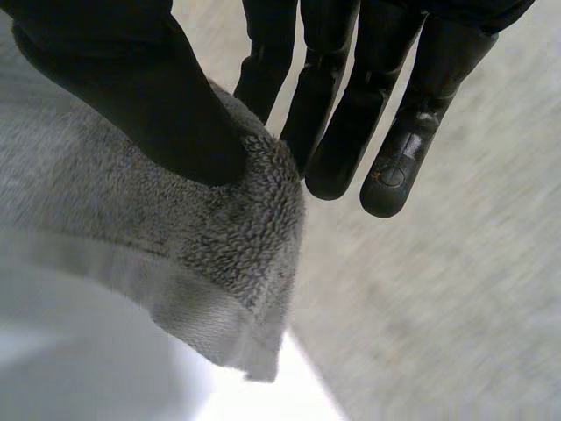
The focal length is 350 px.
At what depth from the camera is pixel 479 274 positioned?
49.5 centimetres

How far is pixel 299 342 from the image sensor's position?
0.58 m

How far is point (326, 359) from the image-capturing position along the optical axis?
561mm

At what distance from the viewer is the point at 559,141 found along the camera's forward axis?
469 mm

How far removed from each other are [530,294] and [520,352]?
0.08m

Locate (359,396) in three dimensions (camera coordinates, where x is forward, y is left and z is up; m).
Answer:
(0.544, -0.131, -0.300)

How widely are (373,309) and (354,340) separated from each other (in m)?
0.06

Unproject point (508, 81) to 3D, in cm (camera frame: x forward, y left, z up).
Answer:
(49.0, -33.2, 18.1)

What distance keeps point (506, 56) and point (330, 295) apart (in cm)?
43.8

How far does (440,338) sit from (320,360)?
0.19 meters

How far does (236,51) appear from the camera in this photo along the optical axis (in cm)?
62.6

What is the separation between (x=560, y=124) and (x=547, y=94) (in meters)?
0.04

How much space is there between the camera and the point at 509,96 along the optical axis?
0.49m

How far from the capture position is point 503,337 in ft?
1.59

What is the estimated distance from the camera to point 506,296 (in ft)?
1.59

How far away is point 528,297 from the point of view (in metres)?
0.48

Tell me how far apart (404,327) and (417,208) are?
0.602 ft

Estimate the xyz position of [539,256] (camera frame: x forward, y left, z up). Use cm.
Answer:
(47.2, -36.2, -6.7)
